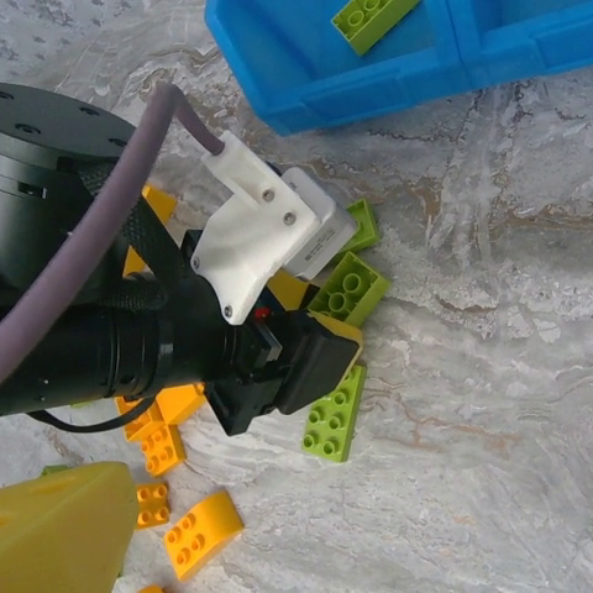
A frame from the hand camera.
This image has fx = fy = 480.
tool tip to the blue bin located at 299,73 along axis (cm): 34.9
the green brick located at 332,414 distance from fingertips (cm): 23.1
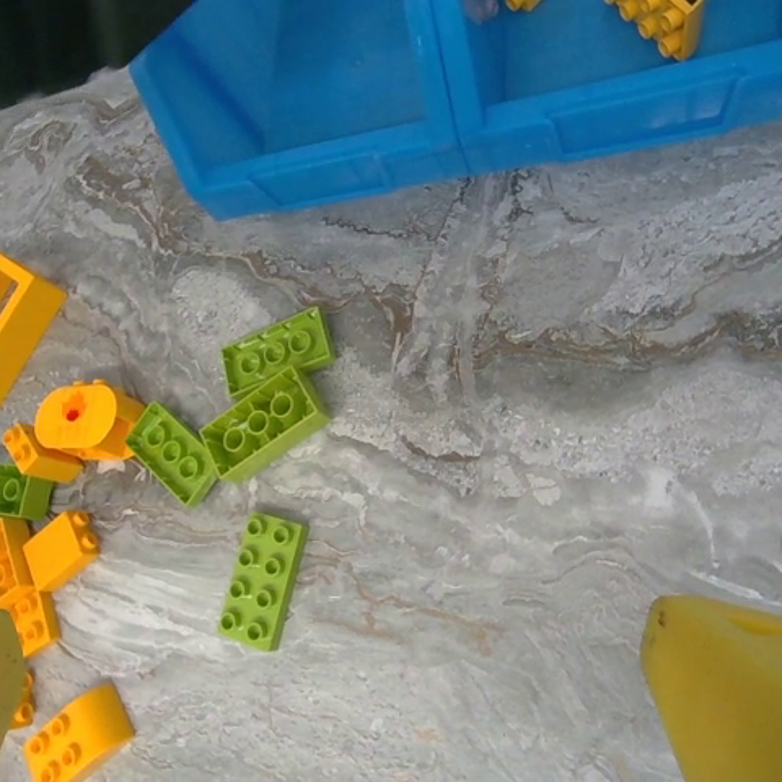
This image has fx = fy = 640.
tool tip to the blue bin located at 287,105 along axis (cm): 38.5
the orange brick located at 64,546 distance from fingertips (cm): 32.2
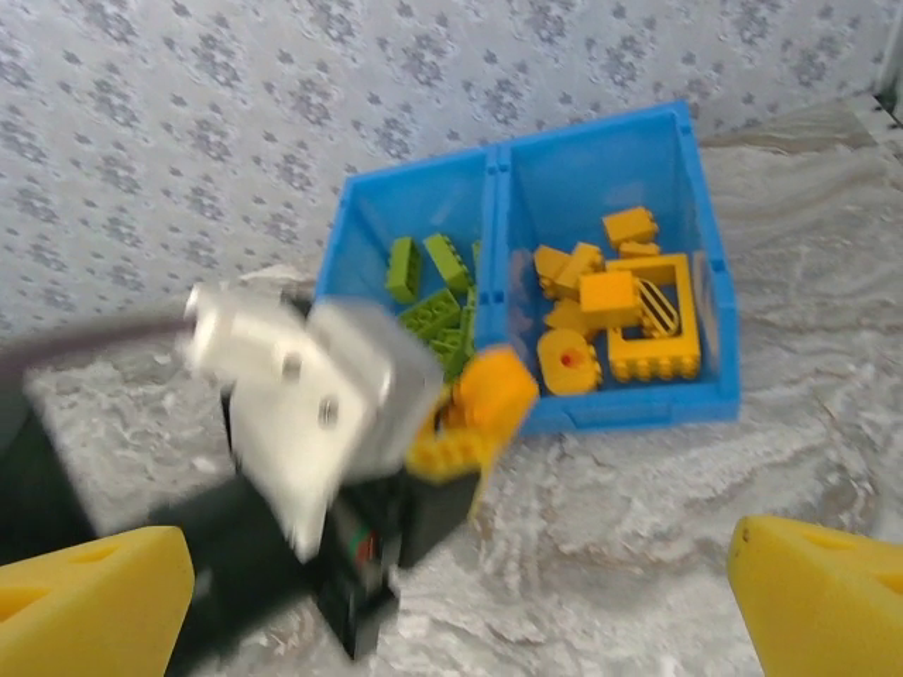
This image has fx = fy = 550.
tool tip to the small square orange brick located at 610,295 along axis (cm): 31.4
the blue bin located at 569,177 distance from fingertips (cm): 44.5
